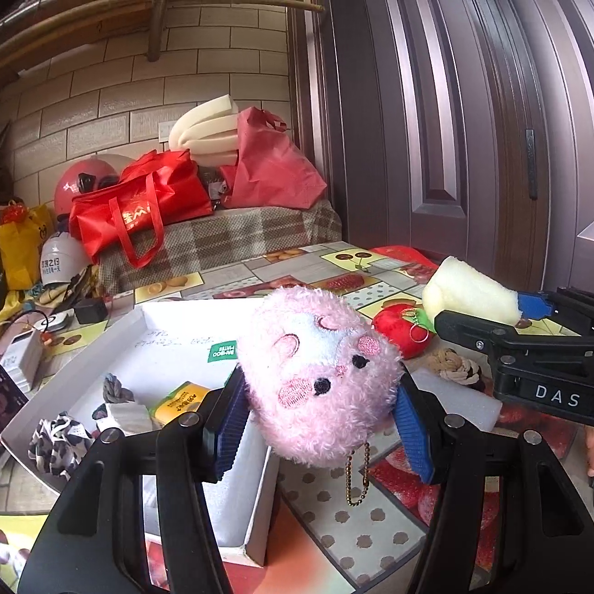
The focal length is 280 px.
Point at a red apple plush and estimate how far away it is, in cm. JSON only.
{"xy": [400, 327], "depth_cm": 27.1}
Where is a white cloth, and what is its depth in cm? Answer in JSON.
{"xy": [124, 414], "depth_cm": 16.0}
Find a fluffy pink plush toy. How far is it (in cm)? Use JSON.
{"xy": [319, 373], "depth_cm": 8.7}
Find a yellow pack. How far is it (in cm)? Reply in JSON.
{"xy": [178, 402], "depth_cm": 19.2}
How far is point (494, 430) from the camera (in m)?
0.176
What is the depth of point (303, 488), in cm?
15.6
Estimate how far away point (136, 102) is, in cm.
69.5
